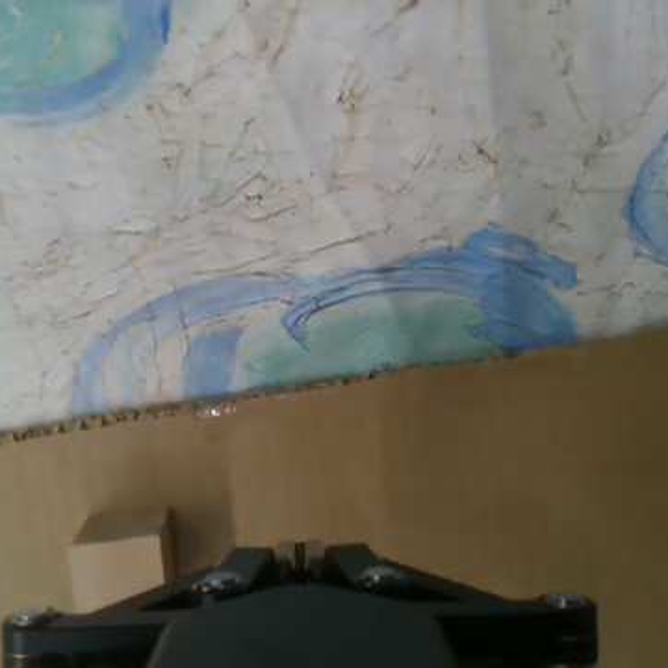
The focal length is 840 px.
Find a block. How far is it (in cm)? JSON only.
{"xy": [121, 546], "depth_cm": 28.5}
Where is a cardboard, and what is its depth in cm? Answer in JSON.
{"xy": [657, 470], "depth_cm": 32.1}
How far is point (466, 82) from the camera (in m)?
0.303
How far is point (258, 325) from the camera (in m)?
0.309
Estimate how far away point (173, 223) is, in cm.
30.2
